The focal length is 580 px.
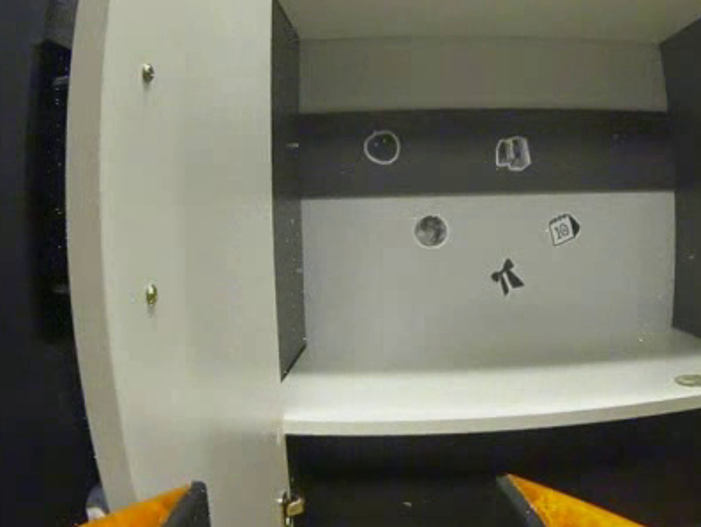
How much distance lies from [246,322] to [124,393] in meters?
0.16

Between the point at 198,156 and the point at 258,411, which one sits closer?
the point at 198,156

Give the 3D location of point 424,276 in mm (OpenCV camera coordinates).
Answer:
(90, 19, 683)

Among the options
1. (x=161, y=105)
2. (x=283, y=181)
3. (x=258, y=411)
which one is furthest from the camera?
(x=283, y=181)

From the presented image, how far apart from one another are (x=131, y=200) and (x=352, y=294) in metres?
0.51

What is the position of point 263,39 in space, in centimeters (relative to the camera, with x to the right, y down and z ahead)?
(-6.4, -18.6, 38.2)

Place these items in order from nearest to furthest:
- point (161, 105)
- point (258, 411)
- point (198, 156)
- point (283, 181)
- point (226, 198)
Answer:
point (161, 105) < point (198, 156) < point (226, 198) < point (258, 411) < point (283, 181)

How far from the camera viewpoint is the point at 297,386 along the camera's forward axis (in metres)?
0.53

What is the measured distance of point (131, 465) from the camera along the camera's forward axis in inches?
7.00

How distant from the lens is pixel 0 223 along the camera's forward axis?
857mm

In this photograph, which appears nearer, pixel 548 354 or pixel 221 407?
pixel 221 407

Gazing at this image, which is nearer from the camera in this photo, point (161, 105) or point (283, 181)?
point (161, 105)

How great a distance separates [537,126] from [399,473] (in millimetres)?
524

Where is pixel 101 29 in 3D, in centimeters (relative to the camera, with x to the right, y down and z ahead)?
(-8.4, -8.9, 16.2)

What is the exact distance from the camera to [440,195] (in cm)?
67.1

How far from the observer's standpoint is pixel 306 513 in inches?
22.56

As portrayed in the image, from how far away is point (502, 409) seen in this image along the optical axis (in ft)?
1.48

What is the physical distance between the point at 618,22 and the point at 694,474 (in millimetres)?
625

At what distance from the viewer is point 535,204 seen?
2.184 ft

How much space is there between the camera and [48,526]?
894 millimetres

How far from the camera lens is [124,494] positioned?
17.7cm

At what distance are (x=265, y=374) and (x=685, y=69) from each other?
0.62 meters

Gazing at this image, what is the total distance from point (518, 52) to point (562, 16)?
9.4 centimetres
